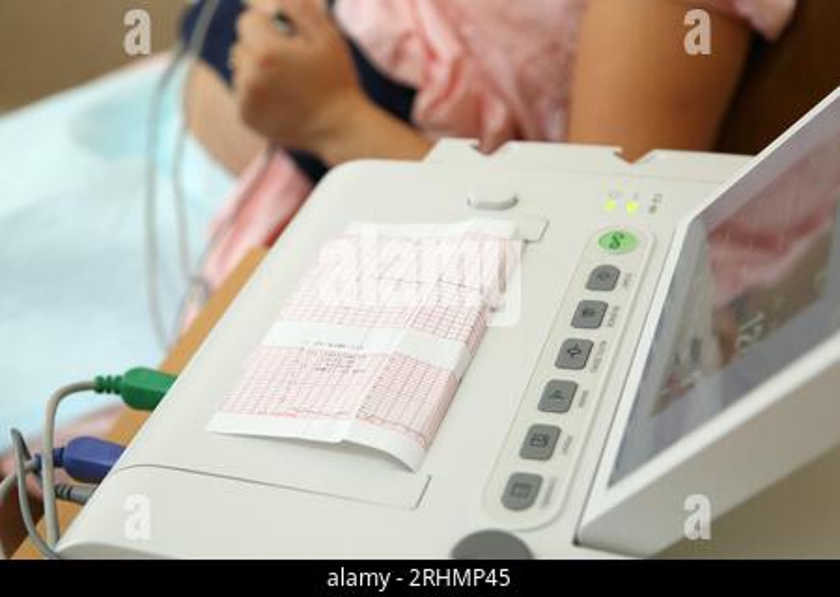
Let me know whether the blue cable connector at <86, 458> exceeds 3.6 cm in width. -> No
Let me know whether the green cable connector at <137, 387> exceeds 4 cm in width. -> No
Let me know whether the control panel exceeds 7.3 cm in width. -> No
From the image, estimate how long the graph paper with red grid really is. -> 17.7 cm
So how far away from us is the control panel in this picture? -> 85.5 cm
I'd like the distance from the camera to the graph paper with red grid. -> 89.1 cm
